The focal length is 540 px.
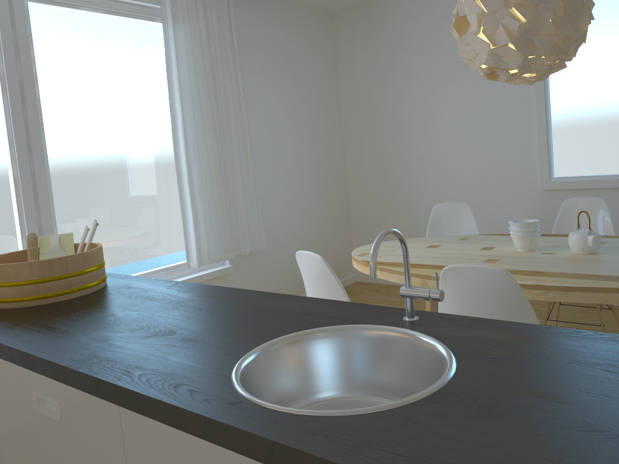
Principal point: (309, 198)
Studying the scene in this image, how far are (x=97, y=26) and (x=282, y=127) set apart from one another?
1.75m

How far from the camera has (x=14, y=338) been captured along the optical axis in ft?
4.33

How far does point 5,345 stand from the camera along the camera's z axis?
127 centimetres

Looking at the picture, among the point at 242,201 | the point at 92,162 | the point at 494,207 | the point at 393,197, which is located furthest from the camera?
the point at 393,197

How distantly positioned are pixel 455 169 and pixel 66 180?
10.3 feet

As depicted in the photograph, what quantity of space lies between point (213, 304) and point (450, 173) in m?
3.65

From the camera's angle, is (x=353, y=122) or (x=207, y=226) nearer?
(x=207, y=226)

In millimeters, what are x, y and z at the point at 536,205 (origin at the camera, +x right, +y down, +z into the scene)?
(1835, 60, 4325)

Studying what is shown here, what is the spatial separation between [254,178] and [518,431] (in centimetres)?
370

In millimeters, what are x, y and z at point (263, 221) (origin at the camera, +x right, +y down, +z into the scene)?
(-382, 194, 4484)

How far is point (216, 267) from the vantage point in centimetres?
413

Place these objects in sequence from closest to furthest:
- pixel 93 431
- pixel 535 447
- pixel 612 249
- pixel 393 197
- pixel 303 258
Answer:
pixel 535 447
pixel 93 431
pixel 303 258
pixel 612 249
pixel 393 197

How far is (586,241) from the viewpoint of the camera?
2603mm

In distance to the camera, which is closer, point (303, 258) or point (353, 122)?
point (303, 258)

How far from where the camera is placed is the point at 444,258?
2.84 metres

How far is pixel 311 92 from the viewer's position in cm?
502

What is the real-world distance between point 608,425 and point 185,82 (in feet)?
11.6

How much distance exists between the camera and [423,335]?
107 centimetres

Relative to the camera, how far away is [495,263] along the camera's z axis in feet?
8.57

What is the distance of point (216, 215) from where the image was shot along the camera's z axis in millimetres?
3943

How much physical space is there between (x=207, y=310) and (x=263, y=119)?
3.24m

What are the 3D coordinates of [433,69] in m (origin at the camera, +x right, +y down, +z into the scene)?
(1.09, -1.14, 4.74)
